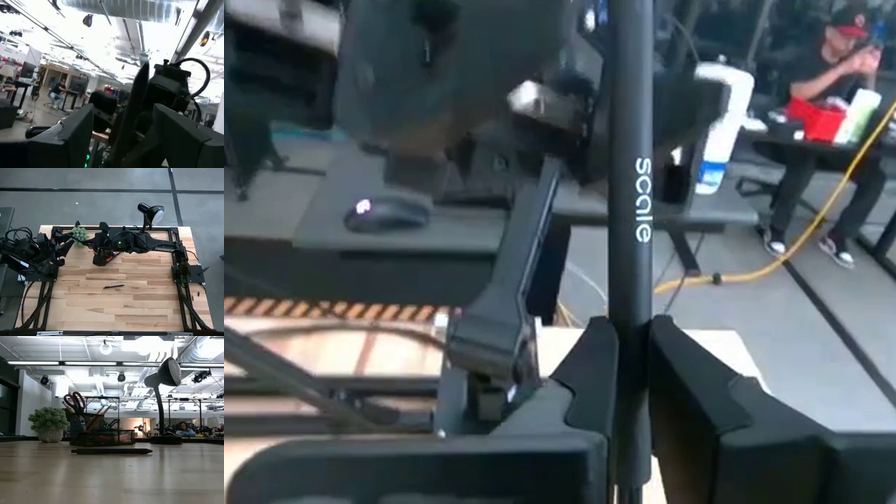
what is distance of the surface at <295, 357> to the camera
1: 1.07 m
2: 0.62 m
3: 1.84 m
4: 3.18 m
2

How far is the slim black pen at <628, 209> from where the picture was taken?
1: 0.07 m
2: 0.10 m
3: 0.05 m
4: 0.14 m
2

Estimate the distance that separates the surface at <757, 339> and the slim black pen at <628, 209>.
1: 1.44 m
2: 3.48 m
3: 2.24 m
3

